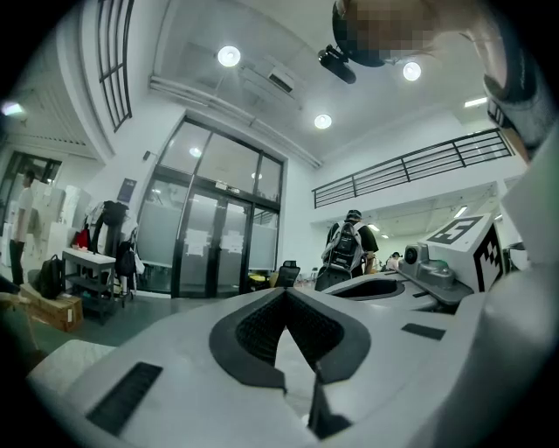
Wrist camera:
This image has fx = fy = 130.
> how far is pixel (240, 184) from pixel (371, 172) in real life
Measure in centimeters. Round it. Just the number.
356
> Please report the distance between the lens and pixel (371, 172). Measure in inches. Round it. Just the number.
121
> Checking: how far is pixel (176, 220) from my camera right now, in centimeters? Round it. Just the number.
230
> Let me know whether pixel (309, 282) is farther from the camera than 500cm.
No.
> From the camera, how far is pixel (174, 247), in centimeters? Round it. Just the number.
220
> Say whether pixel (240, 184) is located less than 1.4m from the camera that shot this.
No.
